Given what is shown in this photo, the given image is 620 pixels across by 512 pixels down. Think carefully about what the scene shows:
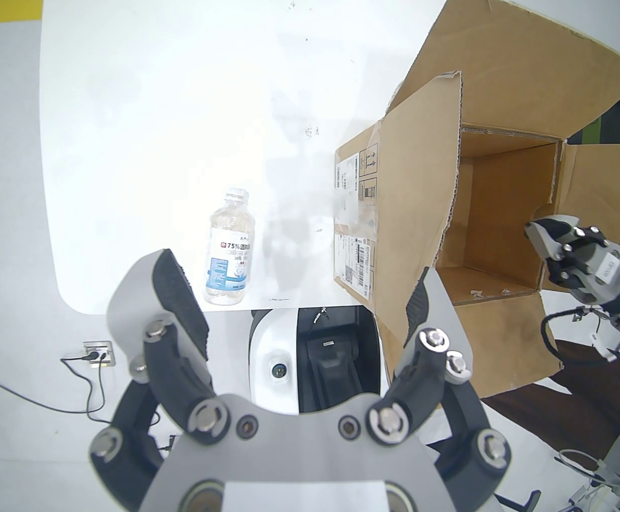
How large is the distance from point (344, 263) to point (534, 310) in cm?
30.0

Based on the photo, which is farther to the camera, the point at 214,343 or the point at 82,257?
the point at 214,343

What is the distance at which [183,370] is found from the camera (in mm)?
71

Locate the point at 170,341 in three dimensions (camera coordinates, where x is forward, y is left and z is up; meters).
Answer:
(0.076, 0.047, -0.029)

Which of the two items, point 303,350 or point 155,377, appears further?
point 303,350

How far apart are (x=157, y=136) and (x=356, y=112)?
329mm

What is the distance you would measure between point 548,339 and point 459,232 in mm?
245

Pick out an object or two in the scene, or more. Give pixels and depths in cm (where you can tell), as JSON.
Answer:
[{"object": "floor socket", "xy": [100, 349], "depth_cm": 91.8}, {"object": "black cable", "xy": [42, 405]}]

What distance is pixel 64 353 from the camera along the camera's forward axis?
34.77 inches

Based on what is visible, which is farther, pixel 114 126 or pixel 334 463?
pixel 114 126

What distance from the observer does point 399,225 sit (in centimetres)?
23.2

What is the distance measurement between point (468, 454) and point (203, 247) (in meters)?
0.405

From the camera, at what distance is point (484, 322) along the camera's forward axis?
0.340 meters

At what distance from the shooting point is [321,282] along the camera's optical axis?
1.515 ft

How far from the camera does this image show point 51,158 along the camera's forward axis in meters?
0.315

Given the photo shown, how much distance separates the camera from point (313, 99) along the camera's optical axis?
39.4 cm

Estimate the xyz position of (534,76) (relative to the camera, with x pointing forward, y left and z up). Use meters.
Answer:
(0.240, -0.243, 0.194)

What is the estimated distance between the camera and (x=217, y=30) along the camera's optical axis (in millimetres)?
338
